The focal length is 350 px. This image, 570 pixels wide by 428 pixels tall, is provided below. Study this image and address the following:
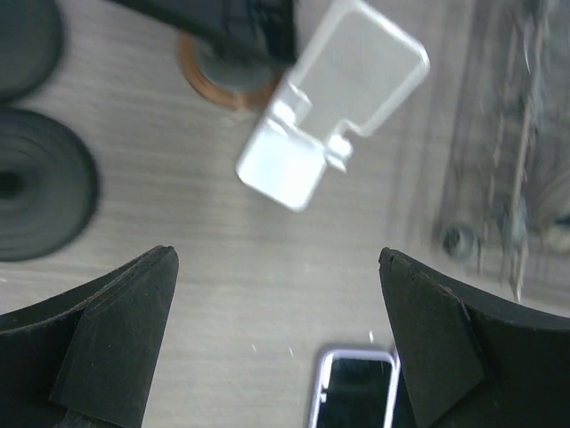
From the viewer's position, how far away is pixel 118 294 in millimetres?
97

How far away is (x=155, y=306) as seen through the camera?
0.12m

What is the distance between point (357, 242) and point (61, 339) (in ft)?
0.92

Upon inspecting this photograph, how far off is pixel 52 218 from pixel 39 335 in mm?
224

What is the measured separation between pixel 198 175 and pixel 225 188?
25 mm

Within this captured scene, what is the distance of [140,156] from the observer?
281 millimetres

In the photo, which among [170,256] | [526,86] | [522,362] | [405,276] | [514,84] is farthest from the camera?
[514,84]

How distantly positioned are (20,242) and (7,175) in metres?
0.05

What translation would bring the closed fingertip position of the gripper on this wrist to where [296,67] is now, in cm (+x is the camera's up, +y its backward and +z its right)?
(11.5, -7.8, 1.0)

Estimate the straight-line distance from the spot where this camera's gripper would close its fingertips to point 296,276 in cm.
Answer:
16.9

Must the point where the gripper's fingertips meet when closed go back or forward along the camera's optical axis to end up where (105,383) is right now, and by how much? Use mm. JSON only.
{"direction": "back", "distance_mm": 59}

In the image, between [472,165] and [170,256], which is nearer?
[170,256]

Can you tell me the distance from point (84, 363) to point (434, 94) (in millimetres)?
363

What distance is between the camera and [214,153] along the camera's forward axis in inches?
11.60

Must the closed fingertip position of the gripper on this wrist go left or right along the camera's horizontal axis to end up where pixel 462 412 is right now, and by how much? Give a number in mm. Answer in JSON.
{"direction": "right", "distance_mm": 46}

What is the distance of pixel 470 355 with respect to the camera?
79 millimetres

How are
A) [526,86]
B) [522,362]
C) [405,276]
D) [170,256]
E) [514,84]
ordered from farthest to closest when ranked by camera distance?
[514,84] > [526,86] > [170,256] > [405,276] > [522,362]

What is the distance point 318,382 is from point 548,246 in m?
0.22

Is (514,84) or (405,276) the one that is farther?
(514,84)

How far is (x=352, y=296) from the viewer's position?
32.8cm

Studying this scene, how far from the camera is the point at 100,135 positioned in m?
0.27

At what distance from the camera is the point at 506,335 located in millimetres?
67

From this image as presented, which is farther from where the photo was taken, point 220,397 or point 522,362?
point 220,397

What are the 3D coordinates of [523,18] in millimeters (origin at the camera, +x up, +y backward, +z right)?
(188, -329, 226)

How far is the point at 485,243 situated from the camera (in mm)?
312

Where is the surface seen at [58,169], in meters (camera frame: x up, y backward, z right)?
(0.033, -0.252, -0.166)

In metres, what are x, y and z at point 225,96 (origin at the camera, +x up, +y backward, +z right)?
(0.098, -0.289, -0.050)
